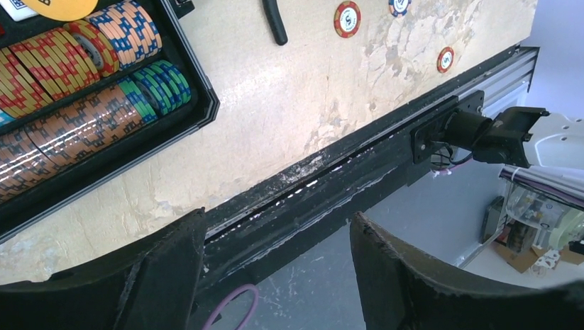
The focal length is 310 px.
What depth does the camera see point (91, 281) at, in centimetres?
Approximately 6.6 cm
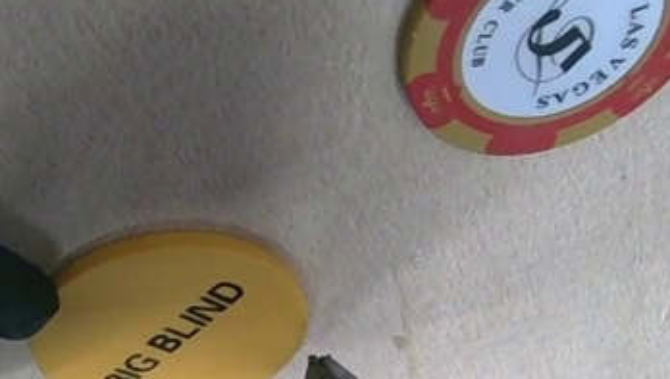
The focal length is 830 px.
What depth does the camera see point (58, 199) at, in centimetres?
Approximately 11.6 cm
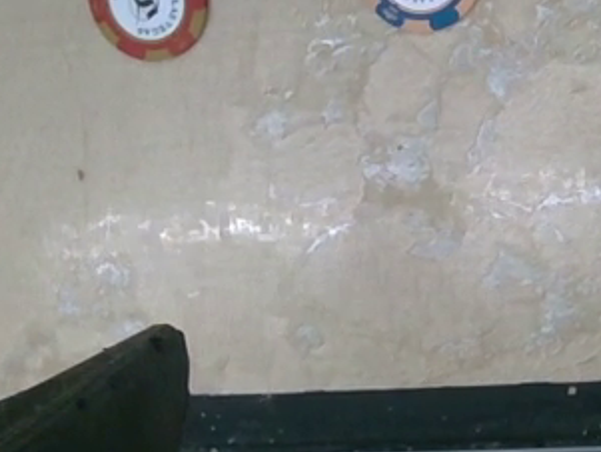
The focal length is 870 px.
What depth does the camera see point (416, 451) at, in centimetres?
Approximately 33.4 cm
